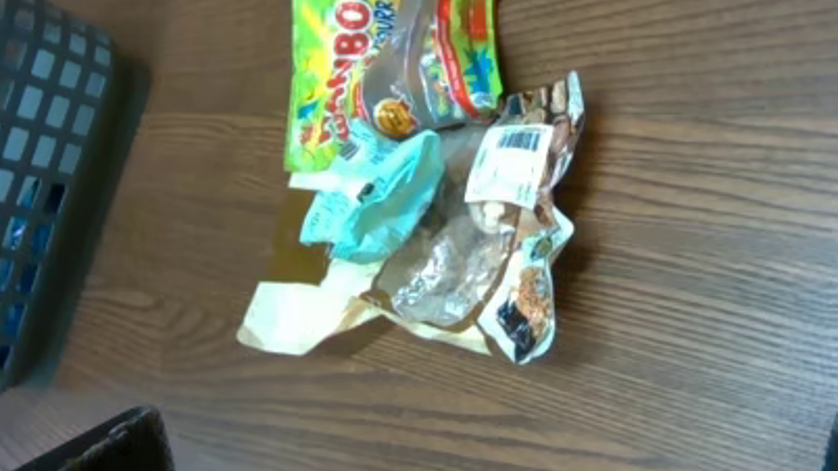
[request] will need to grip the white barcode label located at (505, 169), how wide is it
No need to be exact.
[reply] 0.04 m
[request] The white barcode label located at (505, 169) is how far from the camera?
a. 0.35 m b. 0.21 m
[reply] a
